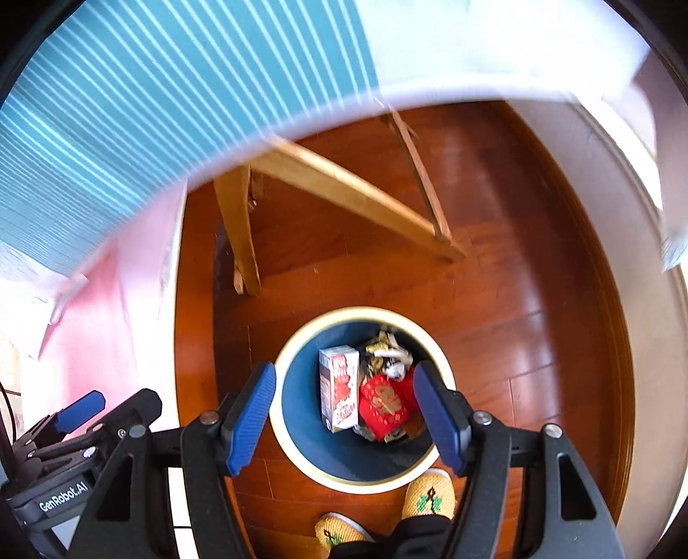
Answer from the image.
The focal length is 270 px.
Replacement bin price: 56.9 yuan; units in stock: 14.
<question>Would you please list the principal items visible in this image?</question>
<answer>The image shows a round bin holding a carton, a red packet and crumpled wrappers, along with wooden legs, a blue striped surface, a pair of patterned shoes, a wooden floor and a black gripper with blue pads.</answer>
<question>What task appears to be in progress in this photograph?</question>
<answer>Disposing of rubbish in a bin</answer>
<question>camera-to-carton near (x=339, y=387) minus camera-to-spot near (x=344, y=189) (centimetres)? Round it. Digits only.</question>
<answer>9</answer>
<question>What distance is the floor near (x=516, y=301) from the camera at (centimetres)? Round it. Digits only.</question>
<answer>50</answer>
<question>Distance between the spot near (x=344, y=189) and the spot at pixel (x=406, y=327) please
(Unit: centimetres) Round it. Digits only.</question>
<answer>18</answer>
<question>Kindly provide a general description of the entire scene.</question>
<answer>The camera looks down on a round bin with a blue interior and a cream rim, which stands on a glossy reddish-brown wooden floor and contains several discarded items. The gripper's blue-padded fingers extend over the bin, while a person's yellow patterned shoes are visible below it. Slanted wooden legs and a blue striped surface appear in the upper part of the view.</answer>
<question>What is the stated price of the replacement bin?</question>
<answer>The stated price of the replacement bin is 56.9 yuan.</answer>
